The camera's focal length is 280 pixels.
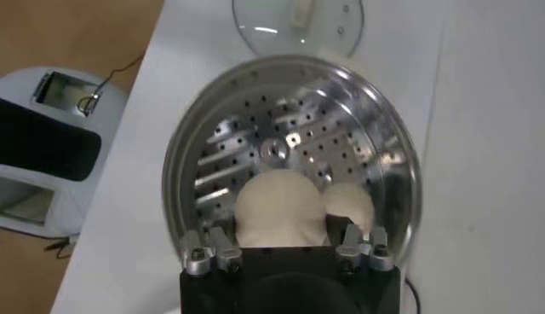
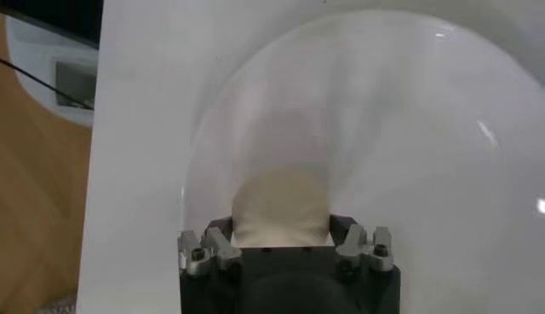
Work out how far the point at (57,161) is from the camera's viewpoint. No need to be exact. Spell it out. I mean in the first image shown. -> Eighty-seven centimetres.
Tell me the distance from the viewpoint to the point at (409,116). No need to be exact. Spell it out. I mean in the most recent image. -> Twenty-four centimetres.
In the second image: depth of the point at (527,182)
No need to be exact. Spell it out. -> Twenty-three centimetres.
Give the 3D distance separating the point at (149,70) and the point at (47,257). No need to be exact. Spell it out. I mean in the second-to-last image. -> One hundred four centimetres.
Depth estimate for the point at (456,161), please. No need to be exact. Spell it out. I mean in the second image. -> Twenty-four centimetres.
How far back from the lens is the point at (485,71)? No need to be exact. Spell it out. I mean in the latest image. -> Twenty-three centimetres.
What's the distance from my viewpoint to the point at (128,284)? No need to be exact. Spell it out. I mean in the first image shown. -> Forty-six centimetres.
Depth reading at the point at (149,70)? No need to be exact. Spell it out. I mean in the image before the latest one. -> Fifty-two centimetres.
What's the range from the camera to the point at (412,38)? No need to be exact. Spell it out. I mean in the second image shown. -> Twenty-three centimetres.
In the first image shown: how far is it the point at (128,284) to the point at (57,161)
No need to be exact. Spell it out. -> Sixty-three centimetres.
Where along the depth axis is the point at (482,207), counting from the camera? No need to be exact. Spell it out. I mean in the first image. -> Sixty centimetres.
